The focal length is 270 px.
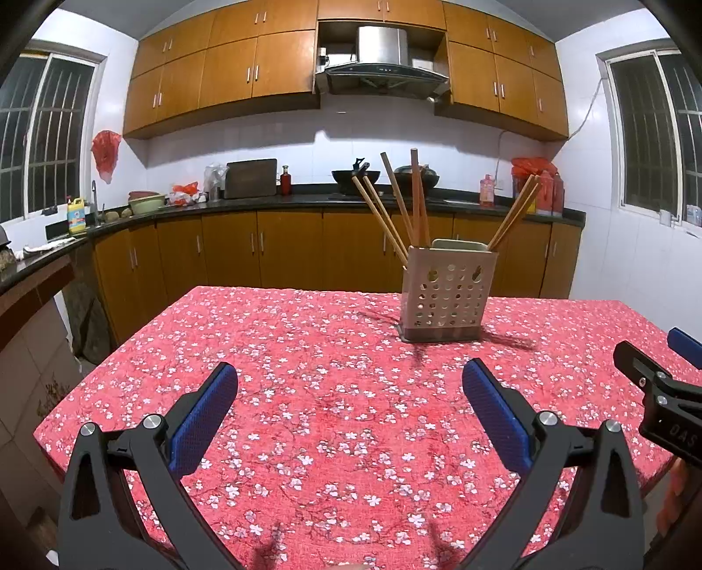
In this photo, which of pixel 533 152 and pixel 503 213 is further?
pixel 533 152

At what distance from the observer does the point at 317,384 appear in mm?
302

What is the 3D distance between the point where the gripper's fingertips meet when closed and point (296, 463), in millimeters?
146

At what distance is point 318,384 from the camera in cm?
30.3

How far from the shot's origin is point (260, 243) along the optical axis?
1518 millimetres

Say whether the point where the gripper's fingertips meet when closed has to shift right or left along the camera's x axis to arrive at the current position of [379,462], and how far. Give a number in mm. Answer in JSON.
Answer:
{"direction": "right", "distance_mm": 26}

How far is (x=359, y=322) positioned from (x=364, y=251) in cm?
113.0

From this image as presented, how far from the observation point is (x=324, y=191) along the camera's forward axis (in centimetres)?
196.7

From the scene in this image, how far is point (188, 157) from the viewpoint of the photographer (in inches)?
71.91

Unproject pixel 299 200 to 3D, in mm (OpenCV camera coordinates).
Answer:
(-300, -503, 1535)

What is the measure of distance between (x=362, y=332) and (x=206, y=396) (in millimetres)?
349

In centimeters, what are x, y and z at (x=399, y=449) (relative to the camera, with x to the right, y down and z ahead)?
(4.5, 15.3, 21.5)

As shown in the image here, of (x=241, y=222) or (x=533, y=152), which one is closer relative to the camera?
(x=241, y=222)

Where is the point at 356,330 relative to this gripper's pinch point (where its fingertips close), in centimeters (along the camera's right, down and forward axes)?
(1.0, 3.8, 29.4)

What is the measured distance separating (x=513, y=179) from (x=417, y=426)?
7.815ft

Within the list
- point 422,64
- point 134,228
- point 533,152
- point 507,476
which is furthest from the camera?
point 533,152

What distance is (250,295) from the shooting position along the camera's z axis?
1.765ft

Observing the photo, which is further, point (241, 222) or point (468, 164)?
point (468, 164)

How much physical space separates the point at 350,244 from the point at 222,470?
1.421 m

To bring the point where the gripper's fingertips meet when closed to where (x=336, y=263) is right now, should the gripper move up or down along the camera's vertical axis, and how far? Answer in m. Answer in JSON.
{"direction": "up", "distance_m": 0.161}

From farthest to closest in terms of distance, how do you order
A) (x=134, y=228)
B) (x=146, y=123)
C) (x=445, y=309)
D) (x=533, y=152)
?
(x=533, y=152)
(x=146, y=123)
(x=134, y=228)
(x=445, y=309)

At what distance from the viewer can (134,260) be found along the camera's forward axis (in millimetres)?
1247

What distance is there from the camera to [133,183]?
1684 millimetres

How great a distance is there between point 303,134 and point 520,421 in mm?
2162

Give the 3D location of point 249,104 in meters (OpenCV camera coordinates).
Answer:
(-0.704, -1.267, 1.494)

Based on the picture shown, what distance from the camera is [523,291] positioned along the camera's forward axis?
167.0 cm

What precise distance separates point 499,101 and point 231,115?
6.583 ft
